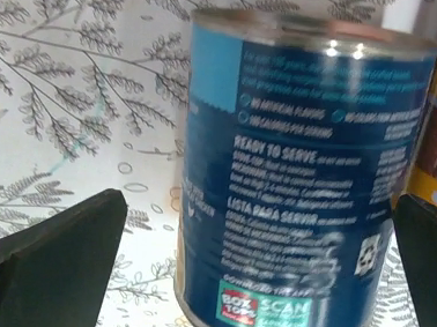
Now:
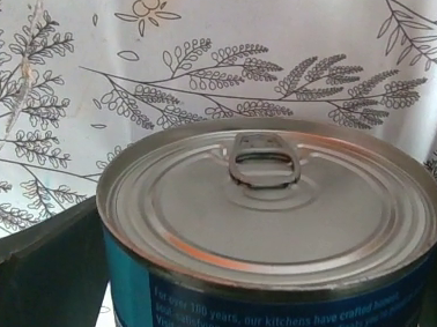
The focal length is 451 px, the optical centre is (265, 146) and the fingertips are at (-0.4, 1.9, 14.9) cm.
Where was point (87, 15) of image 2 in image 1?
out of view
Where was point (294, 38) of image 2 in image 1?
out of view
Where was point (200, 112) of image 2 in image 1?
[227, 7]
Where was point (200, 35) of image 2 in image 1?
out of view
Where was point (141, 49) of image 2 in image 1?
out of view
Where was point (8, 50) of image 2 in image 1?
out of view
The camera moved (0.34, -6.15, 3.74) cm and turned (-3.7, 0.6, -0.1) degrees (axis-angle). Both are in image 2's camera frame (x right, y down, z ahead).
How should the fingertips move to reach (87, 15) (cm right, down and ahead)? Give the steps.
In image 1: out of view, so can't triangulate
Depth: about 13.9 cm
Right of the camera = (x - centre x) * depth / focal length = (87 - 265) * 13.9 / 451 = -5.5 cm
Down from the camera = (y - centre y) * depth / focal length = (15 - 146) * 13.9 / 451 = -4.0 cm
Offset = (right, down, depth) - fingertips = (-5.5, -4.0, 13.9) - (-0.4, 1.9, 14.9) = (-5.1, -5.9, -1.0) cm
Between the fingers? no
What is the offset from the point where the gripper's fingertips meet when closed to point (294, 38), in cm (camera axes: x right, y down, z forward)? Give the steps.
In image 1: out of view, so can't triangulate
Depth: about 14.4 cm
Right of the camera = (x - centre x) * depth / focal length = (294 - 265) * 14.4 / 451 = 0.9 cm
Down from the camera = (y - centre y) * depth / focal length = (38 - 146) * 14.4 / 451 = -3.4 cm
Offset = (right, down, depth) - fingertips = (0.9, -3.4, 14.4) - (-0.4, 1.9, 14.9) = (1.3, -5.3, -0.5) cm
Between the fingers? no
